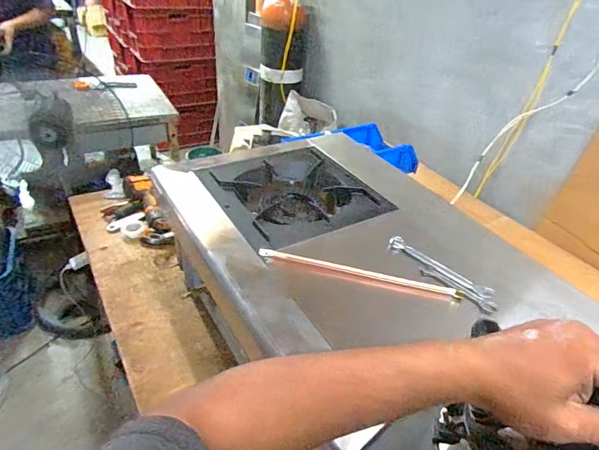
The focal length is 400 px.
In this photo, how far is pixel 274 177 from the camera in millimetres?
851

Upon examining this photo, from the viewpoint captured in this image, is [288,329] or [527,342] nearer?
[527,342]

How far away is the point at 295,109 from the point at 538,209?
1330mm

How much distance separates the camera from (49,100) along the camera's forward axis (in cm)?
163.6

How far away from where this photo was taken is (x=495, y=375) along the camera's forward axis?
26.3 centimetres

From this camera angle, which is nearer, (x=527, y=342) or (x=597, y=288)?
(x=527, y=342)

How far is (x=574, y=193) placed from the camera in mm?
1160

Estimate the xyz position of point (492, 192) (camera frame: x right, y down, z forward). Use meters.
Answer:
(0.677, -0.113, 1.363)

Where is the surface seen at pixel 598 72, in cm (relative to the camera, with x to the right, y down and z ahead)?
(79.4, -40.5, 102.5)

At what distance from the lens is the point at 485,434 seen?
1.040 ft

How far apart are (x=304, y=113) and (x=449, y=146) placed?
3.037 feet

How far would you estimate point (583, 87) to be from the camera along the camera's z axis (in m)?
1.064

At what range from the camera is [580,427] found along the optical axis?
0.793ft

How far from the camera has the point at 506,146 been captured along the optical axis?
128.5cm

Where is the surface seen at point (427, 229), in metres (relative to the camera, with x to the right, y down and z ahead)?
(0.222, 0.009, 0.680)

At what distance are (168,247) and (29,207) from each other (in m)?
1.610

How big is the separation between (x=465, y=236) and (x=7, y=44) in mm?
2671

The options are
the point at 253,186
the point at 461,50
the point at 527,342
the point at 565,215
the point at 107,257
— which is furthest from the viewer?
the point at 461,50

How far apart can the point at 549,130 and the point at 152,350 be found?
4.051 ft

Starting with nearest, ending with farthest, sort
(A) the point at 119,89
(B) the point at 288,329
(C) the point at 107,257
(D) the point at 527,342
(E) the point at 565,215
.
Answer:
(D) the point at 527,342
(B) the point at 288,329
(C) the point at 107,257
(E) the point at 565,215
(A) the point at 119,89

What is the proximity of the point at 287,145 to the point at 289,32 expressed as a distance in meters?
1.294

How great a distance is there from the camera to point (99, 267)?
40.36 inches
